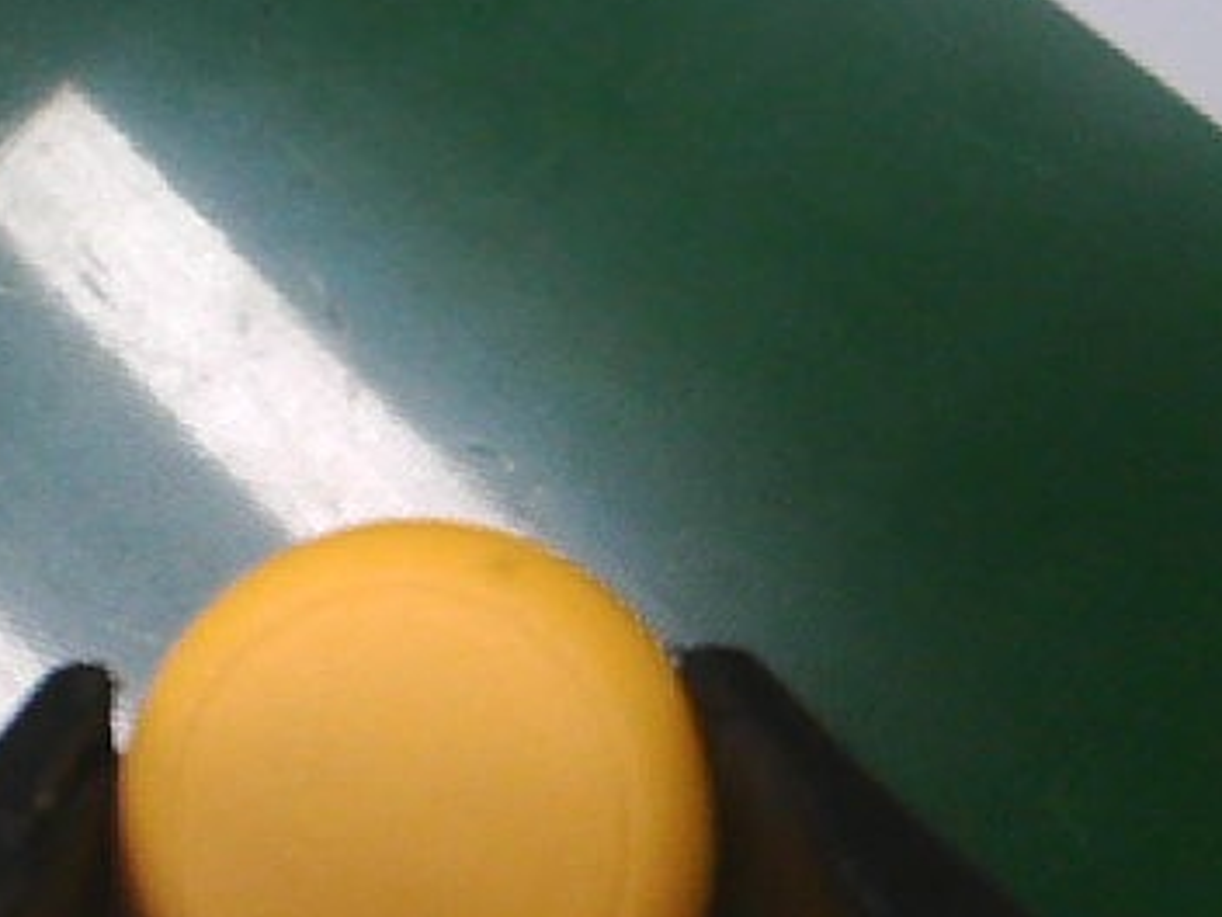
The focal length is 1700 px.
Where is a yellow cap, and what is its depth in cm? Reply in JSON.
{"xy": [414, 807], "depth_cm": 9.8}
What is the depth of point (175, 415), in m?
0.192
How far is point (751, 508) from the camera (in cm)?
18.1
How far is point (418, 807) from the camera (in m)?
0.098
